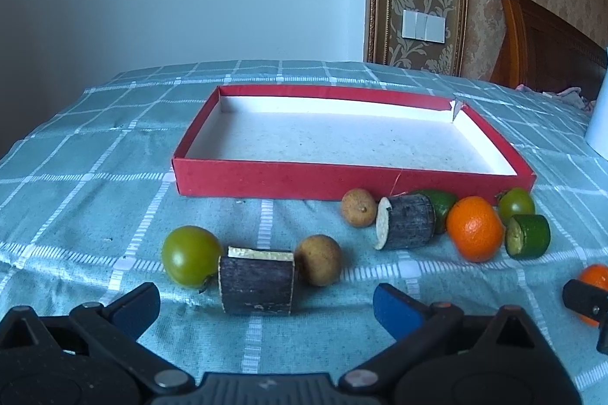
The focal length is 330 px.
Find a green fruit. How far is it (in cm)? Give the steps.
Pixel: (190, 252)
Endpoints: (183, 285), (198, 226)
Span in the image = √((198 − 183)² + (285 − 226)²) = 61 px
True span ≈ 3.3 cm
Distance = focal length × true span / span in the image = 330 × 3.3 / 61 = 17.9 cm
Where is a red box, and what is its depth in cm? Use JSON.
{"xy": [299, 142], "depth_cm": 31.7}
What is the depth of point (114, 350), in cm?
6.8
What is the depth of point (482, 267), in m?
0.180
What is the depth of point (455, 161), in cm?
29.8
